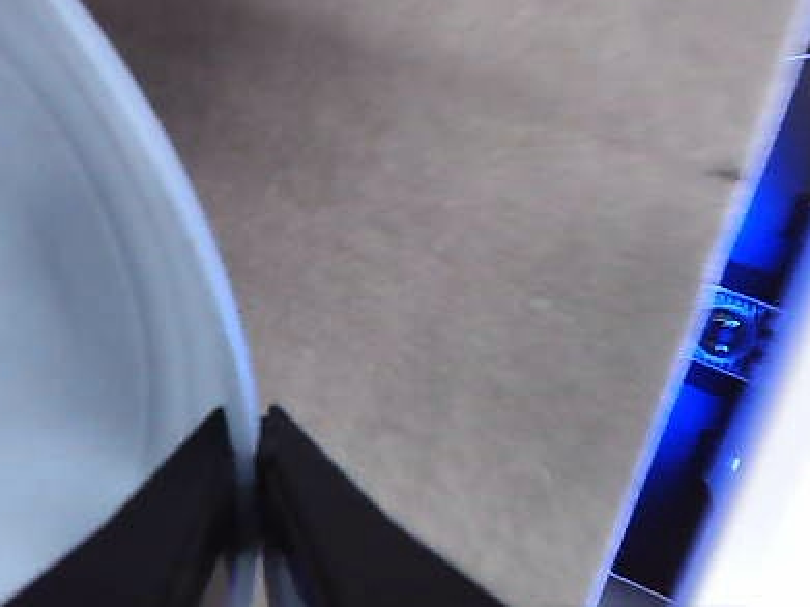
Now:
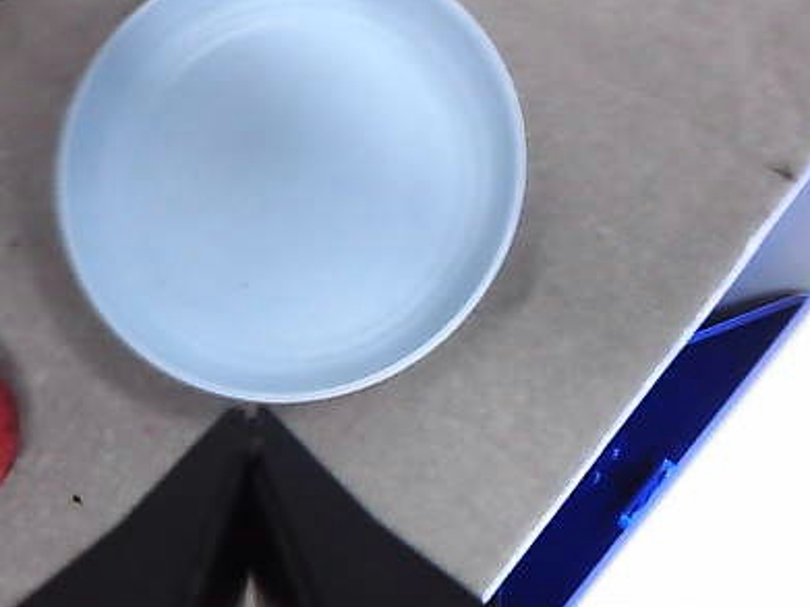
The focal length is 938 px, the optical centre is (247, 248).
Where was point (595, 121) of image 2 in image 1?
[487, 172]
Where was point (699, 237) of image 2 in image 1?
[649, 282]
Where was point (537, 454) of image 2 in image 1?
[541, 584]
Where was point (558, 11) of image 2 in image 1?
[402, 46]
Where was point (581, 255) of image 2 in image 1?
[520, 341]
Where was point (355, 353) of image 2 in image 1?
hidden
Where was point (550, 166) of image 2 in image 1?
[452, 243]
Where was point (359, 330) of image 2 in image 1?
hidden
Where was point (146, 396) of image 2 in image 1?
out of view
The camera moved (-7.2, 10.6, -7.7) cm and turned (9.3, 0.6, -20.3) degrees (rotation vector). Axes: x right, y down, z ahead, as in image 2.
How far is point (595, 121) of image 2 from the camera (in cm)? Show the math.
Match in image 1: (487, 172)
Lens distortion: small
Without the rotation = (487, 172) rotated by (-9.3, -0.6, 20.3) degrees = (463, 408)
Shift in y = 408 − 121 = 287 px
Pixels from centre = 408 − 248 = 160 px
Depth = (focal length × move down − pixels from centre × move ahead) / shift = (938 × 10.6 − 160 × (-7.7)) / 287 = (9942.8 − (-1232)) / 287 = 11174.8 / 287 = 38.9 cm
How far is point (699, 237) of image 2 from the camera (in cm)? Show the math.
Match in image 1: (649, 282)
Lens distortion: small
Without the rotation = (649, 282) rotated by (-9.3, -0.6, 20.3) degrees = (585, 574)
Shift in y = 574 − 237 = 337 px
Pixels from centre = 574 − 248 = 326 px
Depth = (focal length × move down − pixels from centre × move ahead) / shift = (938 × 10.6 − 326 × (-7.7)) / 337 = (9942.8 − (-2510.2)) / 337 = 12453 / 337 = 37.0 cm
